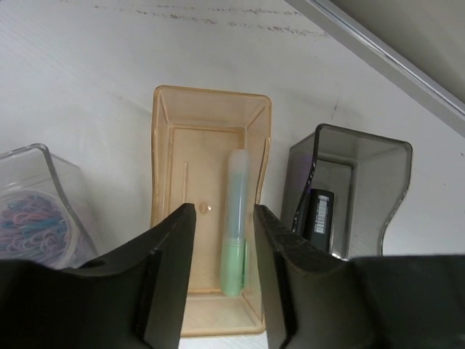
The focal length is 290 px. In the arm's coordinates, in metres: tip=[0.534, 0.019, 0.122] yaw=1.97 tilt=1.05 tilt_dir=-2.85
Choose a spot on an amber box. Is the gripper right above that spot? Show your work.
Amber box: at (166, 145)
Spot straight below the gripper: (206, 214)
Offset right in the picture ≈ -0.035 m
Offset up in the picture ≈ 0.059 m
Picture right, in the arm's axes = (cos(yaw), sin(yaw)) = (cos(1.97), sin(1.97)) = (-0.389, 0.921)
Picture up, in the arm's axes = (-sin(yaw), cos(yaw)) = (-0.921, -0.389)
Move = offset right · picture right + offset up · picture up = -0.035 · (-0.389, 0.921) + 0.059 · (-0.921, -0.389) = (-0.041, -0.055) m
Goal = tip + move = (0.534, 0.019) + (-0.041, -0.055) = (0.493, -0.036) m
Distance to move = √((-0.041)² + (-0.055)²) = 0.069 m
Lined up (within 0.02 m)? 0.069 ≥ 0.02, so no
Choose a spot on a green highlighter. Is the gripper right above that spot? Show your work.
Green highlighter: at (236, 182)
Spot straight below the gripper: (206, 214)
Offset right in the picture ≈ 0.026 m
Offset up in the picture ≈ 0.029 m
Picture right, in the arm's axes = (cos(yaw), sin(yaw)) = (cos(1.97), sin(1.97)) = (-0.389, 0.921)
Picture up, in the arm's axes = (-sin(yaw), cos(yaw)) = (-0.921, -0.389)
Move = offset right · picture right + offset up · picture up = 0.026 · (-0.389, 0.921) + 0.029 · (-0.921, -0.389) = (-0.037, 0.013) m
Goal = tip + move = (0.534, 0.019) + (-0.037, 0.013) = (0.497, 0.032) m
Distance to move = √((-0.037)² + 0.013²) = 0.039 m
Lined up (within 0.02 m)? 0.039 ≥ 0.02, so no
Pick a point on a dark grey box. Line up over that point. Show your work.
Dark grey box: at (378, 167)
Spot straight below the gripper: (206, 214)
Offset right in the picture ≈ 0.144 m
Offset up in the picture ≈ 0.039 m
Picture right, in the arm's axes = (cos(yaw), sin(yaw)) = (cos(1.97), sin(1.97)) = (-0.389, 0.921)
Picture up, in the arm's axes = (-sin(yaw), cos(yaw)) = (-0.921, -0.389)
Move = offset right · picture right + offset up · picture up = 0.144 · (-0.389, 0.921) + 0.039 · (-0.921, -0.389) = (-0.092, 0.117) m
Goal = tip + move = (0.534, 0.019) + (-0.092, 0.117) = (0.442, 0.136) m
Distance to move = √((-0.092)² + 0.117²) = 0.149 m
Lined up already (within 0.02 m)? 0.149 ≥ 0.02, so no
